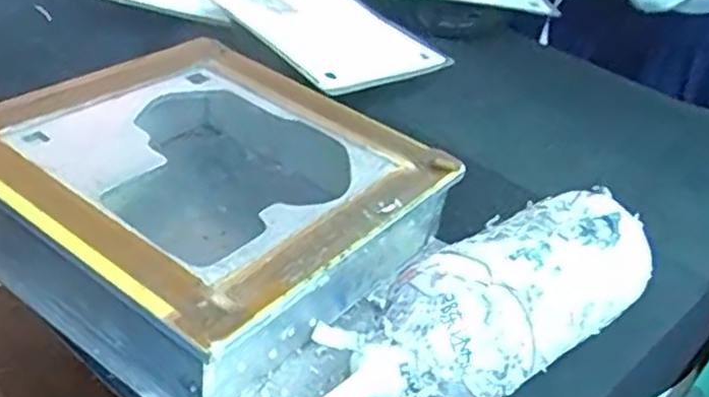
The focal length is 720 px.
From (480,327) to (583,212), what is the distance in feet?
0.32

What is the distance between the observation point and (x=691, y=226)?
47.7cm

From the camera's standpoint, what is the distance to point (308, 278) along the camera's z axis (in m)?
0.31

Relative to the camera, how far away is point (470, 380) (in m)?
0.31

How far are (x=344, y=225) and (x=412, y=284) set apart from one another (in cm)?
4.5

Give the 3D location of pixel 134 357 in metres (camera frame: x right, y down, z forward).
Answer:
(-0.099, 0.072, 0.316)

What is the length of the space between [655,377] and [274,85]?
274 millimetres

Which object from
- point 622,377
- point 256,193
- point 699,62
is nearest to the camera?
point 622,377

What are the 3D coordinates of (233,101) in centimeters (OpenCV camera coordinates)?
(-8.4, -6.7, 50.0)

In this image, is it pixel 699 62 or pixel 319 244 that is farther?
pixel 699 62

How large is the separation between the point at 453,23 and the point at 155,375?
1.506 feet

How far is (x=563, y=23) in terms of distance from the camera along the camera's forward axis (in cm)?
88.4

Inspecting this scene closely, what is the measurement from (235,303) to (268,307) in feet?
0.04

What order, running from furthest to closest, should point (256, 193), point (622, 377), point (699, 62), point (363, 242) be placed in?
point (699, 62) → point (256, 193) → point (622, 377) → point (363, 242)

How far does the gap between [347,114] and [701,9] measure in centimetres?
40.5

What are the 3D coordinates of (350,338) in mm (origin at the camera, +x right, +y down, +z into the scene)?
(-2, 71, 361)

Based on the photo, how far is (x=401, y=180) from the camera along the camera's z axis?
38.8cm

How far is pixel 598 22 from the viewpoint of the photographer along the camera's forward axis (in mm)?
825

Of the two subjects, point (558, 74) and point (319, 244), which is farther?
point (558, 74)

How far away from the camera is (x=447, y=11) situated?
0.66 metres

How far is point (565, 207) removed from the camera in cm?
37.2

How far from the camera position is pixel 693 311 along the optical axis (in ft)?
1.36

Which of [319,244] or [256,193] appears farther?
[256,193]
